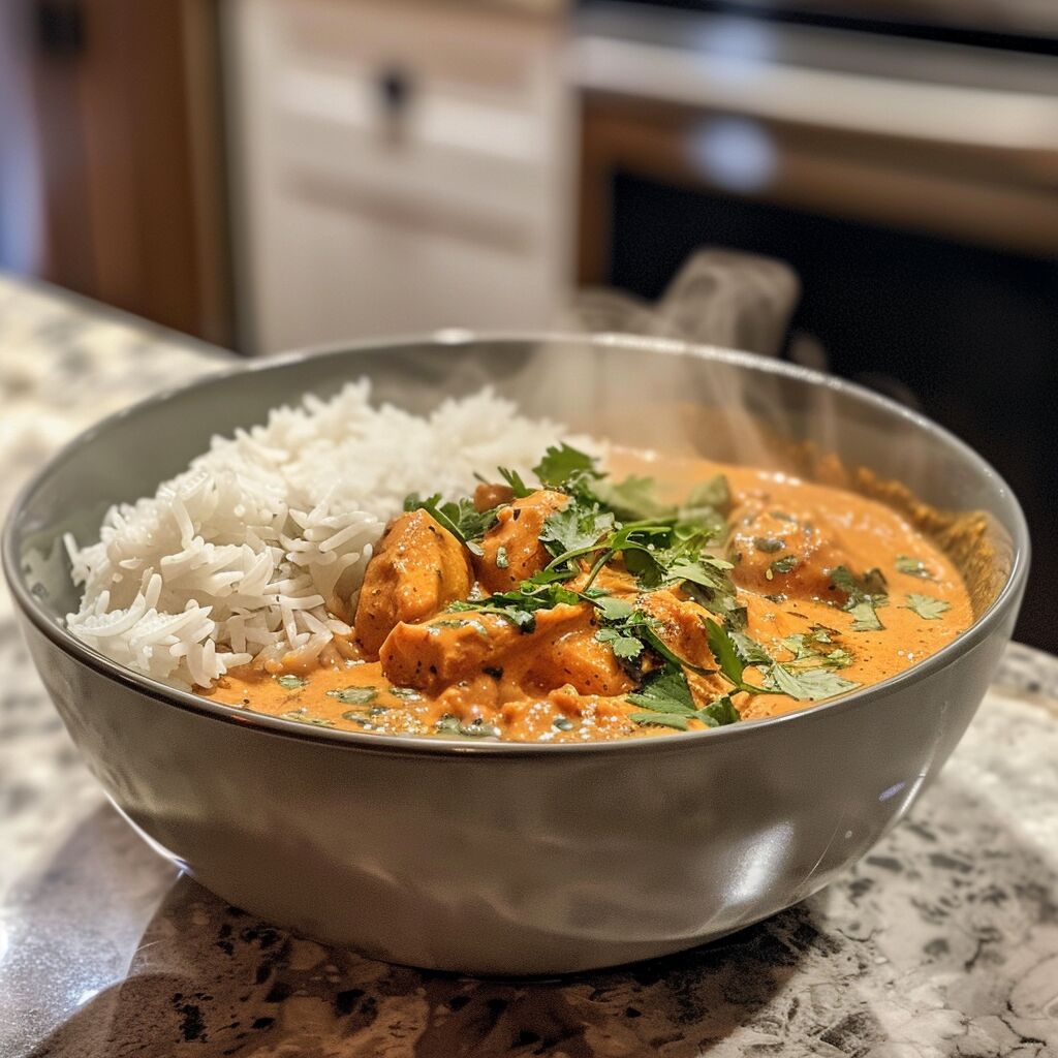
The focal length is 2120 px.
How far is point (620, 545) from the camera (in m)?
0.411
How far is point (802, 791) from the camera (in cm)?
34.0
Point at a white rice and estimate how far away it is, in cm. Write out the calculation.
Pixel: (277, 528)
Endpoints: (79, 638), (510, 405)
Size in the image = √((510 - 79)² + (638 - 405)²) = 490 px
Actual size ≈ 9.8 cm
Distance from the camera = focal length · actual size / size in the image = 2120 · 9.8 / 490 = 42.4 cm
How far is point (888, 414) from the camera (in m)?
0.460
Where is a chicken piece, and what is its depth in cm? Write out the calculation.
Pixel: (503, 653)
Endpoints: (381, 651), (616, 659)
Size in the image = √((616 - 381)² + (659 - 651)²) = 235 px
Actual size ≈ 4.2 cm
Distance from the camera = focal length · actual size / size in the image = 2120 · 4.2 / 235 = 37.9 cm
